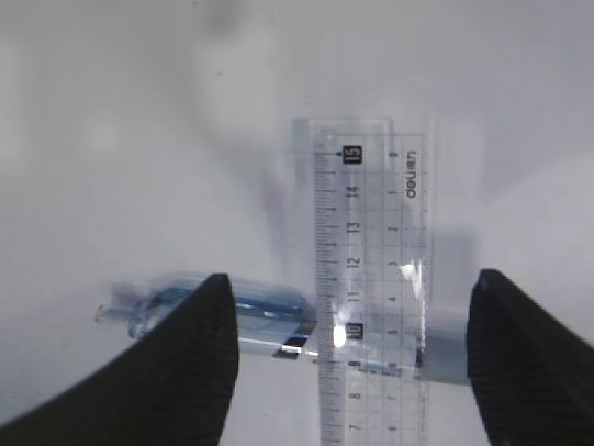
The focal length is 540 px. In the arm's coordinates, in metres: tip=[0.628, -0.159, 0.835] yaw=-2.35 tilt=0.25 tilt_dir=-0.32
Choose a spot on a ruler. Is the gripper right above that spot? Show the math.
Ruler: at (371, 260)
Going straight down, the gripper lands at: (358, 243)
Gap right in the picture ≈ 0.004 m
Gap up in the picture ≈ -0.005 m
Picture right, in the arm's axes = (cos(yaw), sin(yaw)) = (cos(-2.35), sin(-2.35)) = (-0.703, -0.711)
Picture up, in the arm's axes = (-sin(yaw), cos(yaw)) = (0.711, -0.703)
Move = gap right × picture right + gap up × picture up = 0.004 × (-0.703, -0.711) + (-0.005) × (0.711, -0.703) = (-0.006, 0.001) m
Target = tip + move = (0.628, -0.159) + (-0.006, 0.001) = (0.622, -0.158) m
Length of the move = √((-0.006)² + 0.001²) = 0.006 m
Lined up (within 0.02 m)? 0.006 < 0.02, so yes
